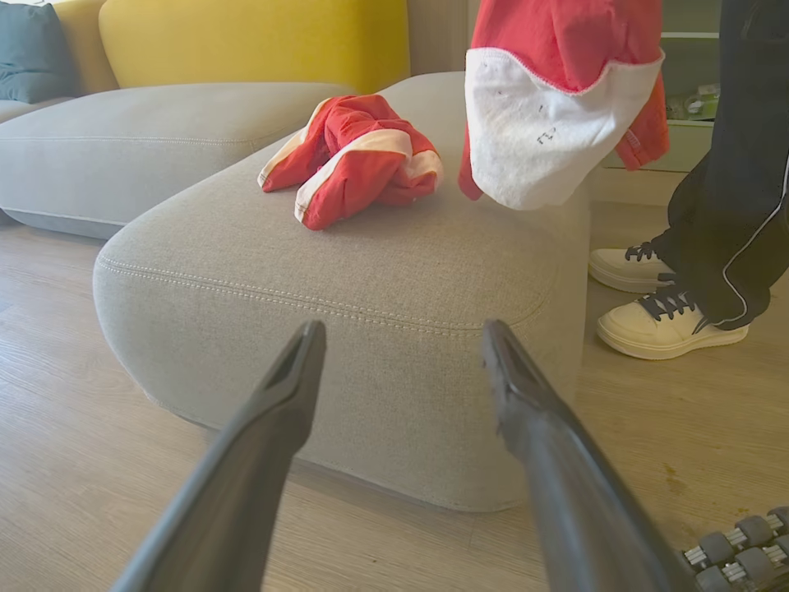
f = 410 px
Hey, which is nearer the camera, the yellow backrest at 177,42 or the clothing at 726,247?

the clothing

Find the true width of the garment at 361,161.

14.3 cm

